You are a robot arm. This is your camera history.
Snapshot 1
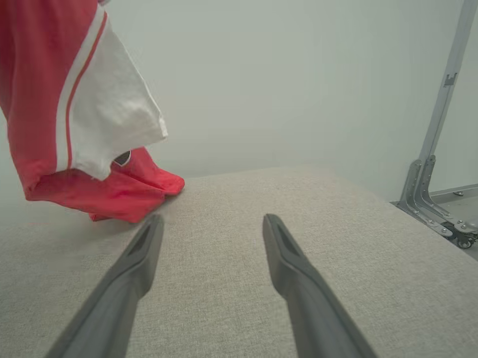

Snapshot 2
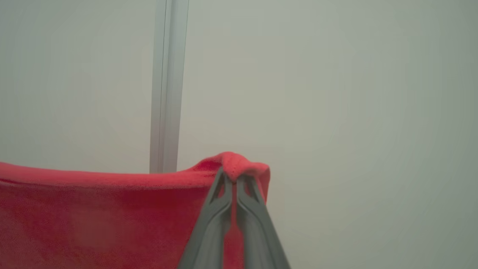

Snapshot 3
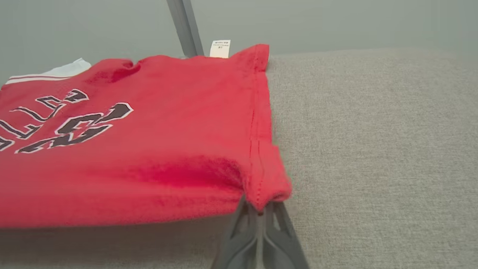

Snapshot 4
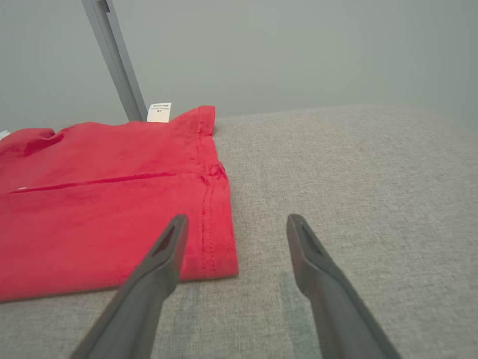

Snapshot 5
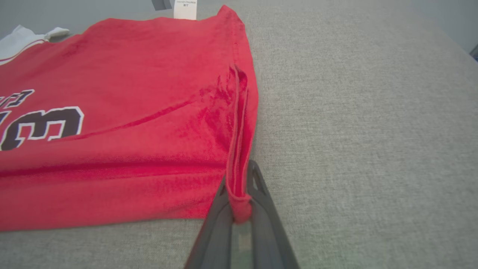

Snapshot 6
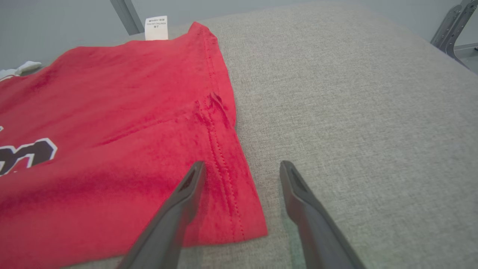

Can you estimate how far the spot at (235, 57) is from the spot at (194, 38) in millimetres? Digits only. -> 56
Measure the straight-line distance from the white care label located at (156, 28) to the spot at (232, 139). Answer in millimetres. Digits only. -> 183
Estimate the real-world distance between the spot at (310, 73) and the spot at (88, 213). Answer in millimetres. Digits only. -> 194
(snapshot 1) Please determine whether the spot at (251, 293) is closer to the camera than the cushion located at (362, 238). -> Yep
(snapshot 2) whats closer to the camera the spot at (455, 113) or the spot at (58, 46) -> spot at (455, 113)
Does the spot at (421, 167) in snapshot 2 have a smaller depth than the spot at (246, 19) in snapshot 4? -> Yep
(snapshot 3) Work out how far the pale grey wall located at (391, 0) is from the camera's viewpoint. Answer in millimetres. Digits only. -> 552
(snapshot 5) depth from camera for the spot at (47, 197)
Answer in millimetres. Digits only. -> 109
